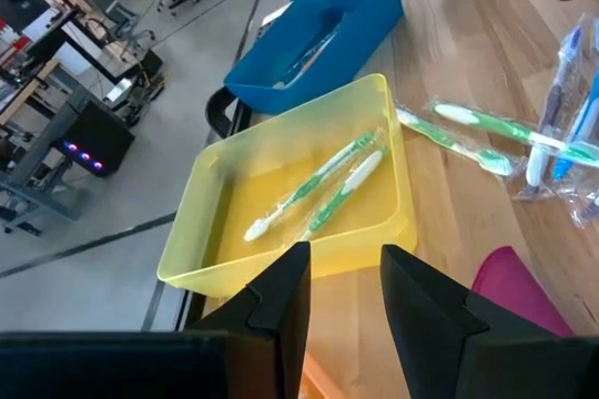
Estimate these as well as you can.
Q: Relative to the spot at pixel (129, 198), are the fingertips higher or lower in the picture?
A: Lower.
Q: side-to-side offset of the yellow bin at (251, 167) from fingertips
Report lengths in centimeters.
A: 10 centimeters to the left.
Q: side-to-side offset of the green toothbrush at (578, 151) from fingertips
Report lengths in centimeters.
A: 17 centimeters to the right.
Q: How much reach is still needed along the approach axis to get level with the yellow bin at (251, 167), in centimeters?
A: 37 centimeters.
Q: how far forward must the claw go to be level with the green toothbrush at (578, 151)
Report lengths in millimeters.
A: 152 millimeters.
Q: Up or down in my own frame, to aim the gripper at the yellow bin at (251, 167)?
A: Down.
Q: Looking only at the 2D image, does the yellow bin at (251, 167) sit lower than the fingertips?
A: No.
